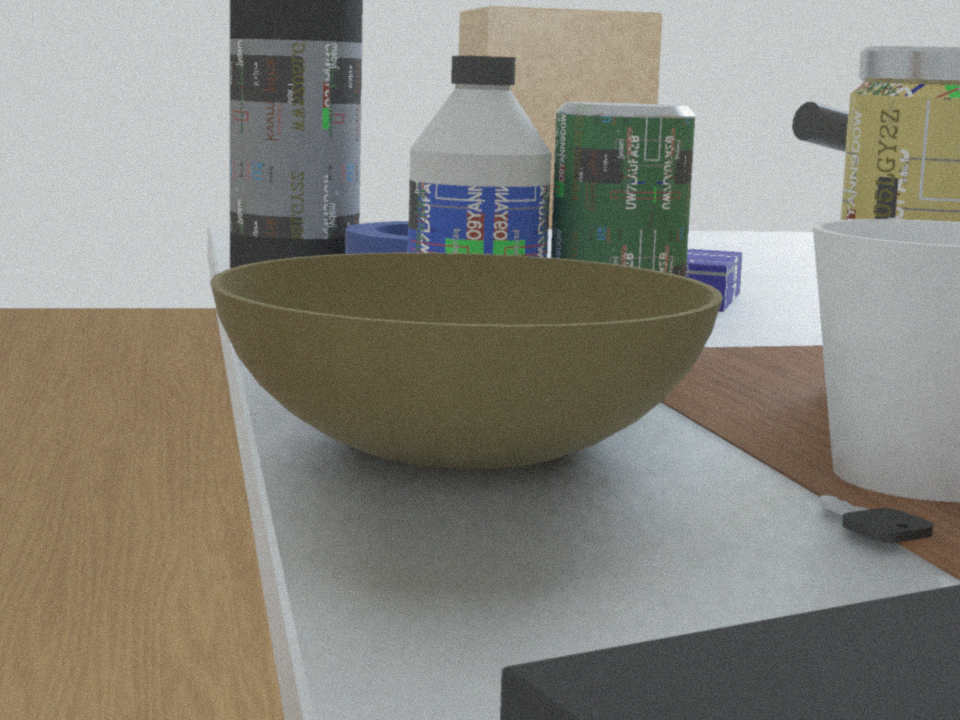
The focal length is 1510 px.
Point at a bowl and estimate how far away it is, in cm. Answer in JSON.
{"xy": [464, 368], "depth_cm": 47.0}
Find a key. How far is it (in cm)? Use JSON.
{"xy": [879, 522], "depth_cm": 46.3}
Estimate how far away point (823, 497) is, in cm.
49.0
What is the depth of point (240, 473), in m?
3.022
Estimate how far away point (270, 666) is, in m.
2.058
